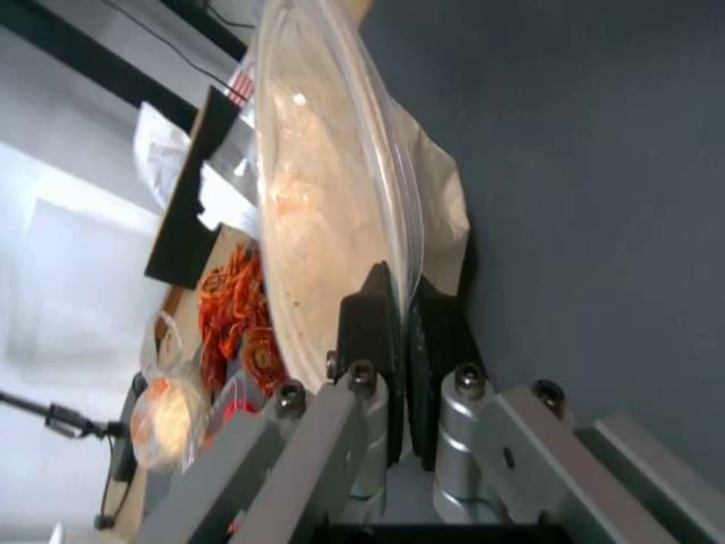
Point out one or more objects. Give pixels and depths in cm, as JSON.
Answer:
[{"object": "bowl", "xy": [321, 188], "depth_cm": 17.8}]

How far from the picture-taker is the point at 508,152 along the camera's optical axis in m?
0.17

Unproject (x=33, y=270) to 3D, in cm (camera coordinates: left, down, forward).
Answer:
(55.9, -0.4, 61.6)

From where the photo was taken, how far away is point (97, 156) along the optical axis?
0.61 meters

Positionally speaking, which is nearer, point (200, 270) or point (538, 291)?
point (538, 291)

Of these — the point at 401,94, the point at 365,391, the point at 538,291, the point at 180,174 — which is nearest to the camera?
the point at 365,391

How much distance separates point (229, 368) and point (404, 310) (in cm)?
30.3

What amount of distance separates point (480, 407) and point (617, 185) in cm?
9.3

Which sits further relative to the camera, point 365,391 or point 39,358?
point 39,358

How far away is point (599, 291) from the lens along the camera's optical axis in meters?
0.13

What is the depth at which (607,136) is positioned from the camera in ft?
0.46

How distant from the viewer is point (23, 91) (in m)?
0.58

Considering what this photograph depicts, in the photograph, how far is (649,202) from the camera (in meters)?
0.12

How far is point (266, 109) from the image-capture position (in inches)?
7.24

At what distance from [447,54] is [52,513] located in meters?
1.38

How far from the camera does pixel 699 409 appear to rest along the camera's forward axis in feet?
0.34

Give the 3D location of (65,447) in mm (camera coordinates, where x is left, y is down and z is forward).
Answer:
(735, 322, 896)
